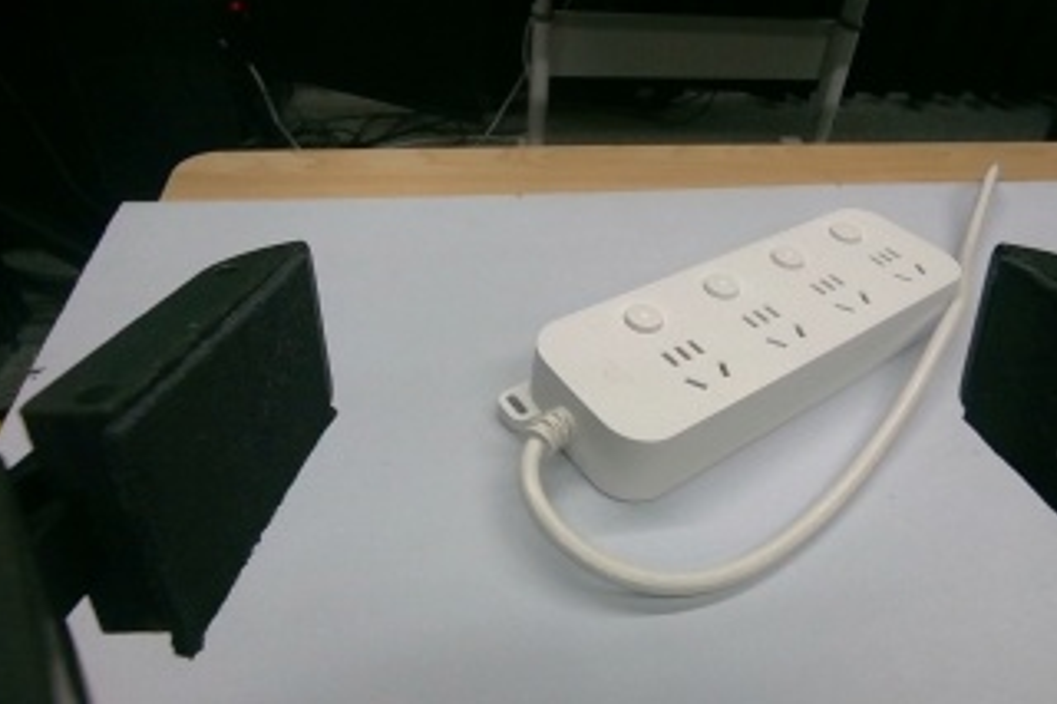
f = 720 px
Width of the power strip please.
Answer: 7.6 cm
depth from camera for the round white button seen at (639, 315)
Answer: 28.0 cm
